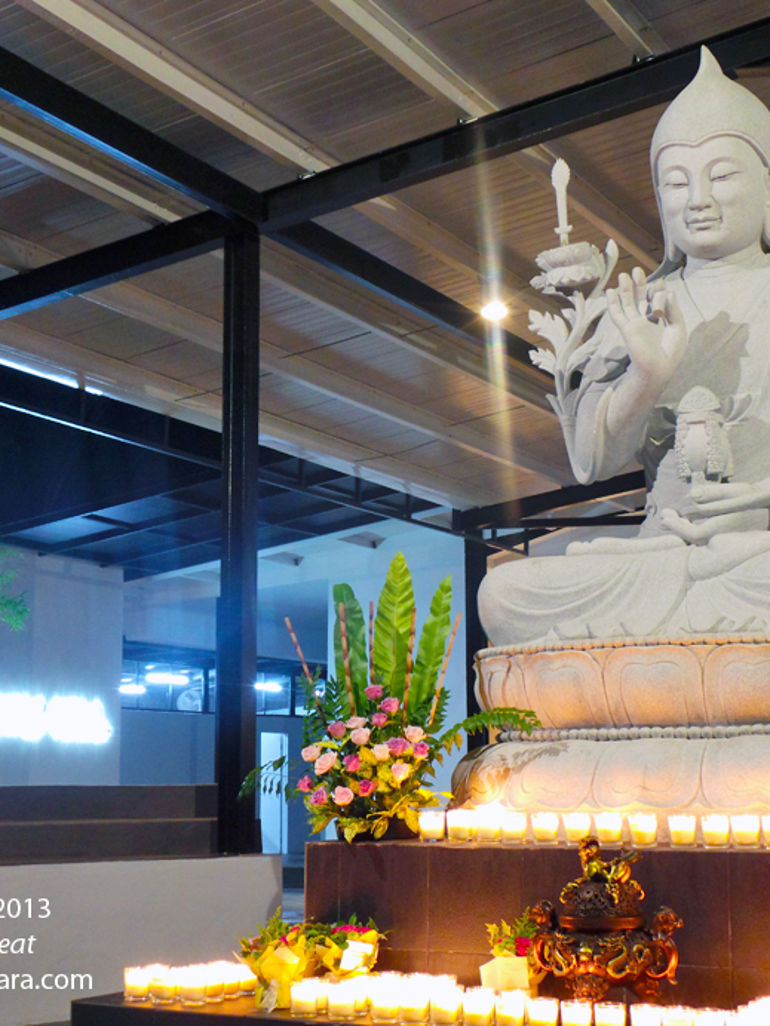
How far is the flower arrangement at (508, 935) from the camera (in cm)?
324.0
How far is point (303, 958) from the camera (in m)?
3.373
